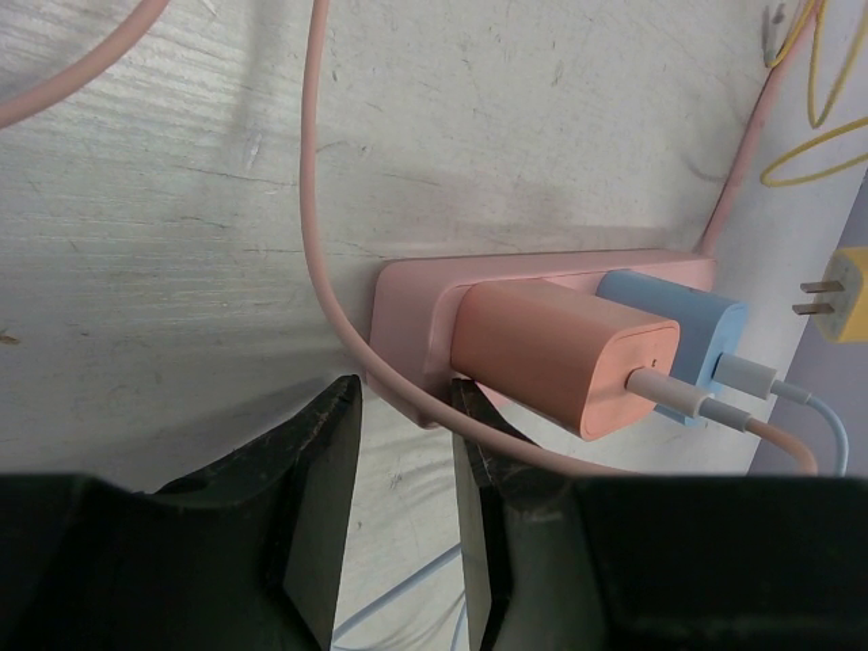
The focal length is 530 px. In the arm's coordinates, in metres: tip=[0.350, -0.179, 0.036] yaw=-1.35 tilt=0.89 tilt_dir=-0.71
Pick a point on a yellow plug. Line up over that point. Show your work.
Yellow plug: pixel (848, 292)
Going straight down, the gripper lands at: (404, 390)
Offset right in the image ≈ 0.199 m
Offset up in the image ≈ -0.003 m
Image right, in the arm's axes = (cos(yaw), sin(yaw)) = (cos(-1.35), sin(-1.35)) = (0.219, -0.976)
Image up, in the arm's axes = (-sin(yaw), cos(yaw)) = (0.976, 0.219)
Move = offset right × image right + offset up × image up = 0.199 × (0.219, -0.976) + (-0.003) × (0.976, 0.219) = (0.041, -0.195) m
New position = tip + move = (0.350, -0.179) + (0.041, -0.195) = (0.391, -0.374) m
Length of the move = √(0.041² + (-0.195)²) = 0.199 m
Lined up to begin with (within 0.02 m)? 0.199 ≥ 0.02, so no
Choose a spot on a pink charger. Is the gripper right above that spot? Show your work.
Pink charger: pixel (556, 353)
Going straight down, the gripper lands at: (404, 390)
Offset right in the image ≈ 0.010 m
Offset up in the image ≈ 0.021 m
Image right, in the arm's axes = (cos(yaw), sin(yaw)) = (cos(-1.35), sin(-1.35)) = (0.219, -0.976)
Image up, in the arm's axes = (-sin(yaw), cos(yaw)) = (0.976, 0.219)
Move = offset right × image right + offset up × image up = 0.010 × (0.219, -0.976) + 0.021 × (0.976, 0.219) = (0.023, -0.005) m
New position = tip + move = (0.350, -0.179) + (0.023, -0.005) = (0.373, -0.184) m
Length of the move = √(0.023² + (-0.005)²) = 0.024 m
Lined up (within 0.02 m)? 0.024 ≥ 0.02, so no
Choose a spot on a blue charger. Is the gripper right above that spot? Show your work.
Blue charger: pixel (703, 330)
Going straight down, the gripper lands at: (404, 390)
Offset right in the image ≈ 0.080 m
Offset up in the image ≈ 0.010 m
Image right, in the arm's axes = (cos(yaw), sin(yaw)) = (cos(-1.35), sin(-1.35)) = (0.219, -0.976)
Image up, in the arm's axes = (-sin(yaw), cos(yaw)) = (0.976, 0.219)
Move = offset right × image right + offset up × image up = 0.080 × (0.219, -0.976) + 0.010 × (0.976, 0.219) = (0.027, -0.076) m
New position = tip + move = (0.350, -0.179) + (0.027, -0.076) = (0.377, -0.255) m
Length of the move = √(0.027² + (-0.076)²) = 0.081 m
Lined up (within 0.02 m)? 0.081 ≥ 0.02, so no
